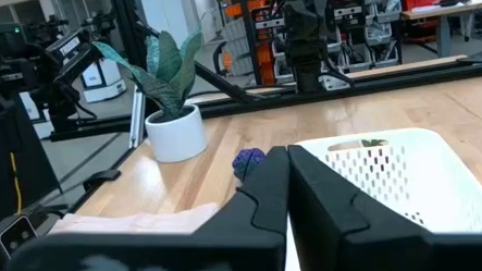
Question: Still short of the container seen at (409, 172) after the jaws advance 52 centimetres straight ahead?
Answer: no

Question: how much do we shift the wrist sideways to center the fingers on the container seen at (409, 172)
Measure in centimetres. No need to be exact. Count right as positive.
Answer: +15

